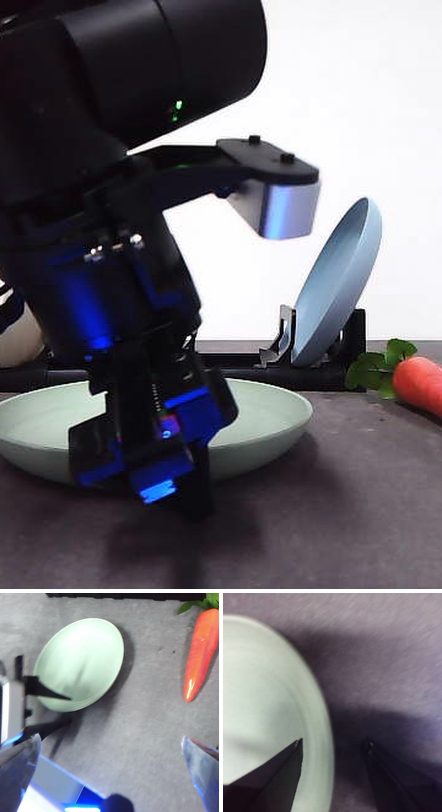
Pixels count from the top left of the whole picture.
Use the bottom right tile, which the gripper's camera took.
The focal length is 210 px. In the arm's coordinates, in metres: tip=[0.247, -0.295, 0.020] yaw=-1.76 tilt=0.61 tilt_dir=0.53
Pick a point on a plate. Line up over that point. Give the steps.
Plate: at (244, 698)
Going straight down, the gripper lands at: (338, 743)
Gap right in the image ≈ -0.077 m
Gap up in the image ≈ 0.034 m
Image right, in the arm's axes = (cos(yaw), sin(yaw)) = (cos(-1.76), sin(-1.76)) = (-0.188, -0.982)
Image up, in the arm's axes = (-sin(yaw), cos(yaw)) = (0.982, -0.188)
Move = gap right · image right + gap up · image up = -0.077 · (-0.188, -0.982) + 0.034 · (0.982, -0.188) = (0.048, 0.069) m
Target = tip + move = (0.247, -0.295) + (0.048, 0.069) = (0.295, -0.226) m
Distance to move = √(0.048² + 0.069²) = 0.084 m
Already lined up (within 0.02 m)? 0.084 ≥ 0.02, so no
